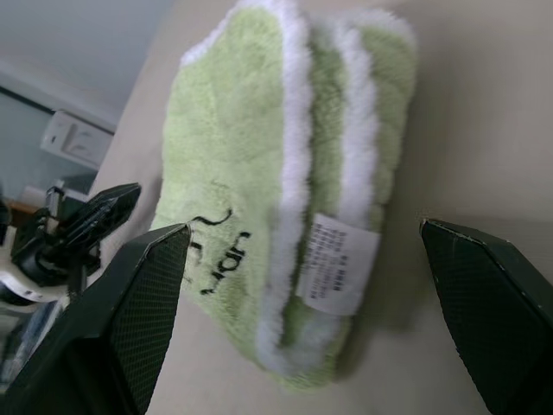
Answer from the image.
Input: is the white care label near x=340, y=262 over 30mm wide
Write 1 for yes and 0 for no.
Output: 0
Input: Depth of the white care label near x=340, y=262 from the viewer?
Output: 9cm
